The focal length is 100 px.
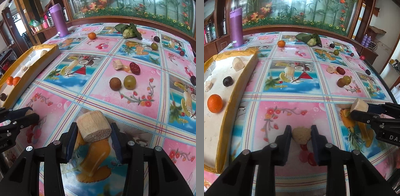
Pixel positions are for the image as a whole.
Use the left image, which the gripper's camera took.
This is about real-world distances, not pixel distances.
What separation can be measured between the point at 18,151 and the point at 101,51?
31.8 cm

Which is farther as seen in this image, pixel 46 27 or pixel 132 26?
pixel 46 27

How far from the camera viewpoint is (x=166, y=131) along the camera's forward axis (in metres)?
0.110

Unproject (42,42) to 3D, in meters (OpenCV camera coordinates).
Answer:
(-1.245, -1.302, 1.626)

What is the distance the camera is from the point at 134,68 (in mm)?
174

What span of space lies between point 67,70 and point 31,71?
0.108 meters

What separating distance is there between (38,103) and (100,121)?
0.148m

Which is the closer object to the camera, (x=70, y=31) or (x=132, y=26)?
(x=132, y=26)

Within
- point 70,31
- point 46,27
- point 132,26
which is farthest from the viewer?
point 46,27

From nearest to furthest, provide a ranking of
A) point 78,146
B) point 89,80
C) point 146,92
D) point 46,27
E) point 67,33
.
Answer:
point 78,146
point 146,92
point 89,80
point 67,33
point 46,27

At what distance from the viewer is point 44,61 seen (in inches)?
9.27

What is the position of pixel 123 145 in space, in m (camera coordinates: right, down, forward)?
(0.023, 0.042, 0.074)

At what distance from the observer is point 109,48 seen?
0.838ft

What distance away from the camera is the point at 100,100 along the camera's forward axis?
15.9cm

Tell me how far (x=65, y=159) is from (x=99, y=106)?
101mm

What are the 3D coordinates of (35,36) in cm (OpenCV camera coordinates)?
(-139.9, -141.1, 145.7)

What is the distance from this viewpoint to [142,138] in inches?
4.46

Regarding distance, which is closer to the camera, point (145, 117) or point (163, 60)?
point (145, 117)

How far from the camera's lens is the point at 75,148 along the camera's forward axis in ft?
0.384

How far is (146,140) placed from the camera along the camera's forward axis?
0.111 metres

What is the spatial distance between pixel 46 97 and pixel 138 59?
23.3 centimetres

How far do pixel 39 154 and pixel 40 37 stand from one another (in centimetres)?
237.4

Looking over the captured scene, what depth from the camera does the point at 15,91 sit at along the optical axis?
0.177 metres
